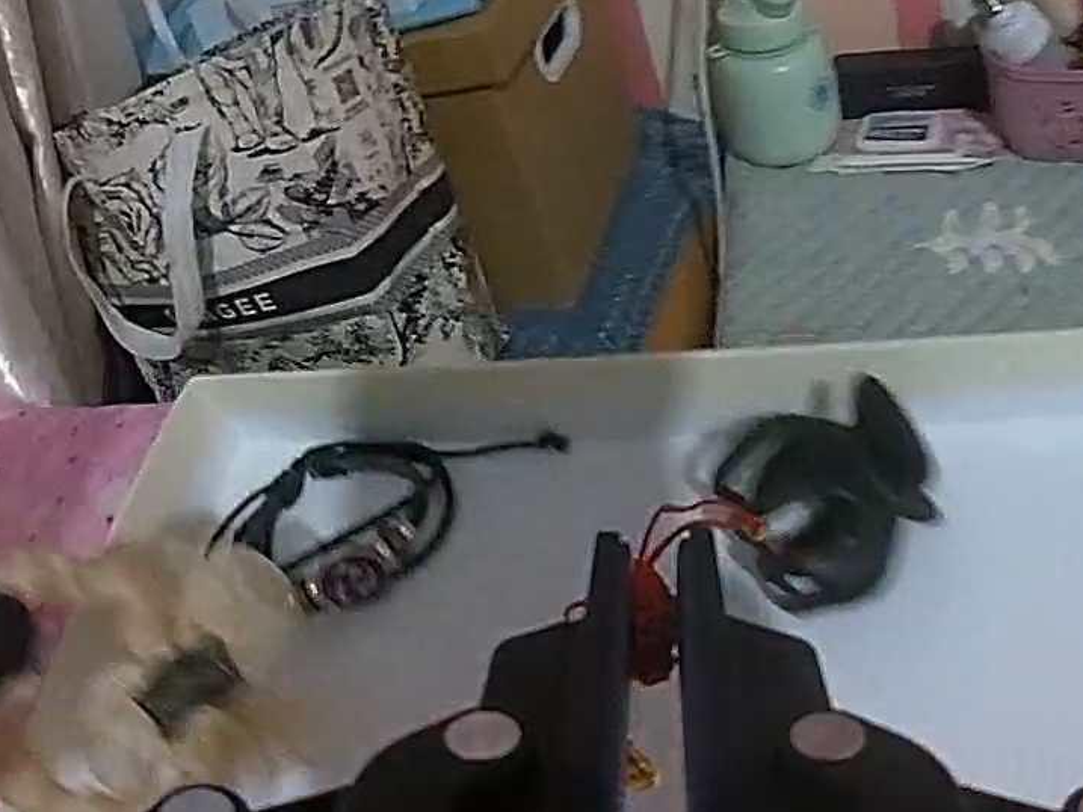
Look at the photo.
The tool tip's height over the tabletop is 9.5 cm.
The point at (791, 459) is 2.9 cm above the tabletop.
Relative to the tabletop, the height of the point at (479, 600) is 0.0 cm.
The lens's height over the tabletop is 21.1 cm.
